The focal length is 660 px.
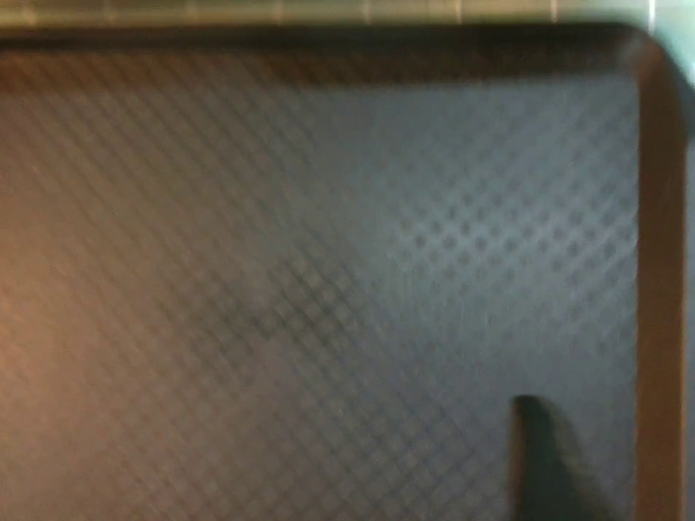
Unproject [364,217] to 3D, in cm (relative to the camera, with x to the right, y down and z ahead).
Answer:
(0.9, -2.2, 33.6)

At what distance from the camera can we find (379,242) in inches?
13.11

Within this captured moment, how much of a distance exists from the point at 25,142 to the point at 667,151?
0.332 m

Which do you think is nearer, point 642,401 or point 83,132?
point 642,401

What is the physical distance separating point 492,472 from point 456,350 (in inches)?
2.36

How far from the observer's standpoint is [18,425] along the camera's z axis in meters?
0.345

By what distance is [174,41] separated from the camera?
36.2 centimetres

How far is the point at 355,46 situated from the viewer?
0.347 metres

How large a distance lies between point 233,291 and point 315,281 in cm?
4.3

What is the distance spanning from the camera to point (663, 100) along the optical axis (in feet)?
1.000

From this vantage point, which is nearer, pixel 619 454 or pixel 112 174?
pixel 619 454

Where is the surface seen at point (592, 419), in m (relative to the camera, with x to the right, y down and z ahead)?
(0.116, 0.075, 0.302)

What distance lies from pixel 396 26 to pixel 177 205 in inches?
5.76

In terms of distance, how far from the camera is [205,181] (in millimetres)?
354

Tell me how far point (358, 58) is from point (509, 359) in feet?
0.572

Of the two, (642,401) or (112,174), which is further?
(112,174)

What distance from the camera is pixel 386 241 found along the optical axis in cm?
33.3

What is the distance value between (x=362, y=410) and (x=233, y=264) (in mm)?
100

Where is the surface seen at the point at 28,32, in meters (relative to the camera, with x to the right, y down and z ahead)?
(-0.173, -0.124, 0.377)

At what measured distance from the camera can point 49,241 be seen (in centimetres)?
36.2

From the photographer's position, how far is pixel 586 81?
32.7cm
